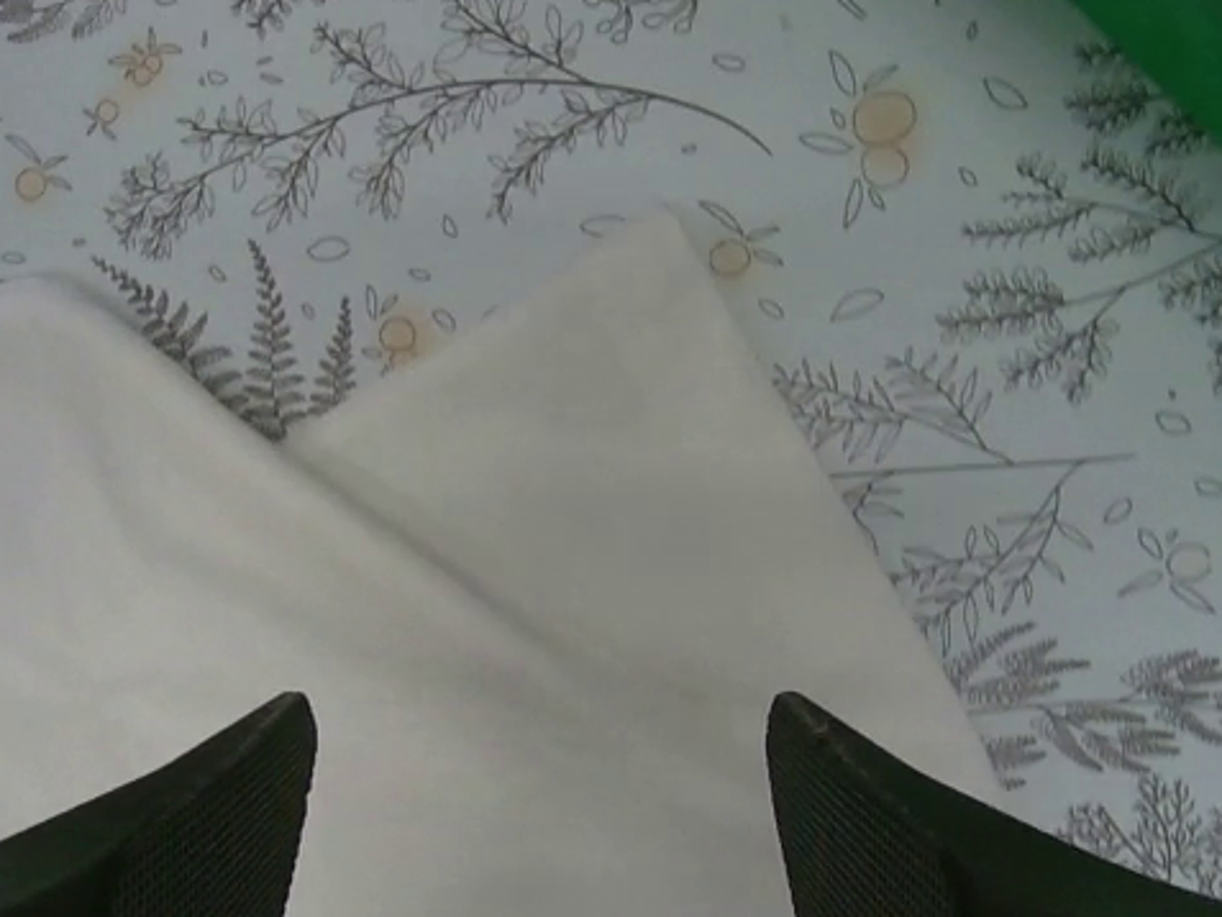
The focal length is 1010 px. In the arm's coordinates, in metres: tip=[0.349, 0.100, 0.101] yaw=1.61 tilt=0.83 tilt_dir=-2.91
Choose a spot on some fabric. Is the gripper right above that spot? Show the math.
Fabric: pixel (541, 575)
Where the gripper would land: (621, 646)
Error right in the image ≈ -0.019 m
Error up in the image ≈ 0.017 m
Image right, in the arm's axes = (cos(yaw), sin(yaw)) = (cos(1.61), sin(1.61)) = (-0.039, 0.999)
Image up, in the arm's axes = (-sin(yaw), cos(yaw)) = (-0.999, -0.039)
Move = error right × image right + error up × image up = -0.019 × (-0.039, 0.999) + 0.017 × (-0.999, -0.039) = (-0.016, -0.020) m
Goal = tip + move = (0.349, 0.100) + (-0.016, -0.020) = (0.333, 0.080) m
Length of the move = √((-0.016)² + (-0.020)²) = 0.026 m
Lined up (within 0.02 m)? 0.026 ≥ 0.02, so no
